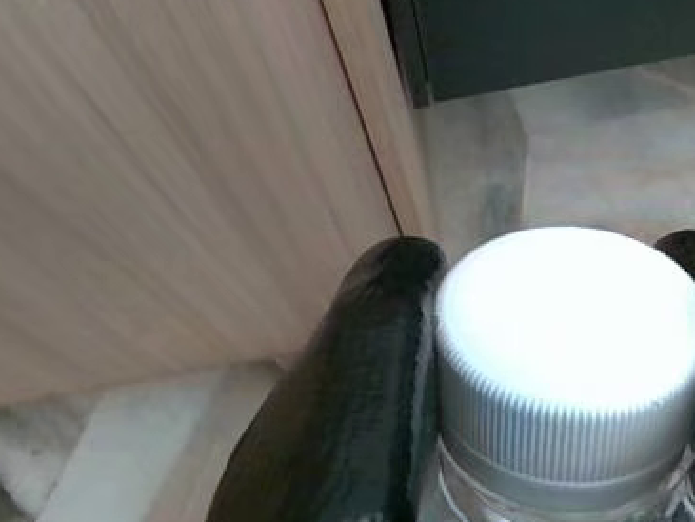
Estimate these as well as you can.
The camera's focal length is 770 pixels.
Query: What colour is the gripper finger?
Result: Black
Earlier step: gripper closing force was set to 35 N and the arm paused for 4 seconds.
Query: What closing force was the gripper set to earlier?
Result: The gripper's closing force was set to 35 N.
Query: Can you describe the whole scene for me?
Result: A black gripper finger is next to a clear container with a ridged, light-coloured screw cap, seen from above. Behind it are a light wood-grain panel and a dark, flat-sided object. Pale, patterned flooring shows around them.
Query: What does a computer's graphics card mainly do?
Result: It processes and produces the images that are shown on the display.
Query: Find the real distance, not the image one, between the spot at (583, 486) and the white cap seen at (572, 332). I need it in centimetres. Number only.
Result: 1.5
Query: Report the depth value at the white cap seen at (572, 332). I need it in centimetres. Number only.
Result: 7.2
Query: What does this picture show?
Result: It shows a close view of a gripper at a bottle with a ridged screw cap, with a wood-grain panel and pale floor behind.
